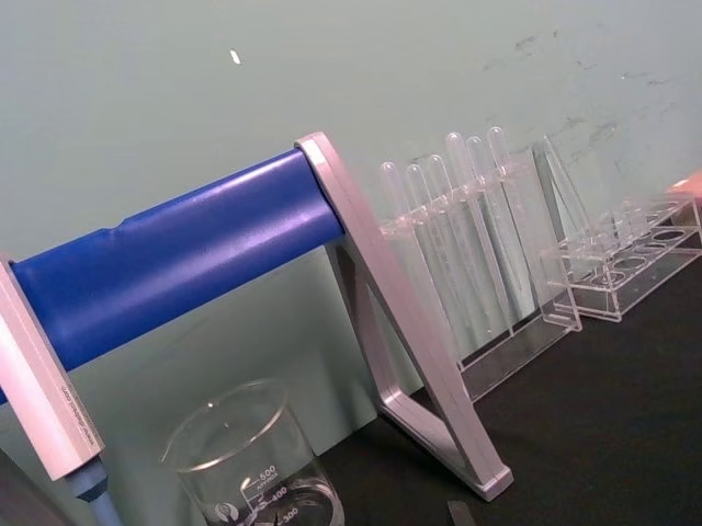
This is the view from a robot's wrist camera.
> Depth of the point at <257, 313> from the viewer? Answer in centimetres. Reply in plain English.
Relative to the camera, the point at <257, 313> sits at a depth of 42.5 centimetres.
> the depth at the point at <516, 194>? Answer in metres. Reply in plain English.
Along the camera's viewing axis, the point at <516, 194> is 0.474 metres out.
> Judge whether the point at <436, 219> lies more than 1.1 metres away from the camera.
no
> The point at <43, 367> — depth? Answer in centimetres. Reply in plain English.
The depth of the point at <43, 367> is 22.0 centimetres.
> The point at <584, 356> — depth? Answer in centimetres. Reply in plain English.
The z-distance from the camera to the point at <584, 356> is 42.4 centimetres.
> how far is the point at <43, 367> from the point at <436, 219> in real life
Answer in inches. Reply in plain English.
The segment joining the point at <436, 219> and the point at <43, 367> has a length of 14.1 inches.
